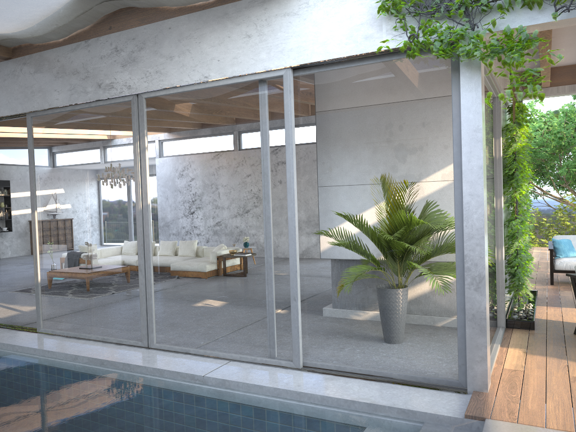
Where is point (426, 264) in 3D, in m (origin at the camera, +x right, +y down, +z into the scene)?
(1.13, 0.40, 4.07)

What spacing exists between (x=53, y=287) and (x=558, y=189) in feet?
63.9

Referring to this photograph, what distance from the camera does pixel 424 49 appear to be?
4.00 meters

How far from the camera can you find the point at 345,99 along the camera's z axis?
14.2ft

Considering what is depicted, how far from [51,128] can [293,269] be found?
357 centimetres

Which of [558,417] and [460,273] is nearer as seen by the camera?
[558,417]

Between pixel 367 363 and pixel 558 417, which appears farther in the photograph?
pixel 367 363

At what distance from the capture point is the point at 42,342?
576 cm

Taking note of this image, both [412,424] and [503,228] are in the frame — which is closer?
[412,424]

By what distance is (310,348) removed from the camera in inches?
181

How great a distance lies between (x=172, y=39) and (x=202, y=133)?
103 centimetres

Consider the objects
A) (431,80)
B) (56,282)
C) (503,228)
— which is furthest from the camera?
(56,282)

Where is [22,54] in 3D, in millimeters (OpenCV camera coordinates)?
(-3276, -1997, 6161)

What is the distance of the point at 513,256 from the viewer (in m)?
5.59

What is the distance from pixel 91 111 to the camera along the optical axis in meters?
5.65

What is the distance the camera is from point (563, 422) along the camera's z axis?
3.27 m

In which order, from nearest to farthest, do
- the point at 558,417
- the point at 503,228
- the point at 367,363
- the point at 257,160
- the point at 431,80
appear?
the point at 558,417, the point at 431,80, the point at 367,363, the point at 257,160, the point at 503,228

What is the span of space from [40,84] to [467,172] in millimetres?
5025

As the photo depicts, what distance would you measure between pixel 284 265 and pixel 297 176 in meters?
0.83

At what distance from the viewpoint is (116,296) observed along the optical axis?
5.59 meters

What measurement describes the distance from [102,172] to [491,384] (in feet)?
14.6

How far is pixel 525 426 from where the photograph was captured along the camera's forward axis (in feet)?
10.7

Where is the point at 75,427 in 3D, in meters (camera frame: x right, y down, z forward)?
(-1.56, 1.55, 3.65)
